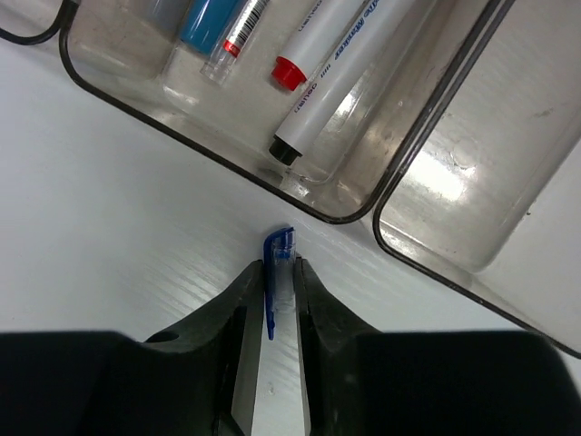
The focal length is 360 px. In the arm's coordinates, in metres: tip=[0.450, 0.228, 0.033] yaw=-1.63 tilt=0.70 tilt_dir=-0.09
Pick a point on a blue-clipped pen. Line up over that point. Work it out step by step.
Blue-clipped pen: at (278, 272)
Going straight down, the gripper lands at: (279, 267)
Offset right in the picture ≈ -0.001 m
Offset up in the picture ≈ -0.002 m
Picture right, in the arm's axes = (cos(yaw), sin(yaw)) = (cos(-1.63), sin(-1.63)) = (-0.059, -0.998)
Picture up, in the arm's axes = (-sin(yaw), cos(yaw)) = (0.998, -0.059)
Move = offset right × picture right + offset up × picture up = -0.001 × (-0.059, -0.998) + (-0.002) × (0.998, -0.059) = (-0.002, 0.001) m
Target = tip + move = (0.450, 0.228) + (-0.002, 0.001) = (0.448, 0.229) m
Distance to move = √((-0.002)² + 0.001²) = 0.002 m
Lined up to begin with (within 0.02 m)? 0.002 < 0.02, so yes
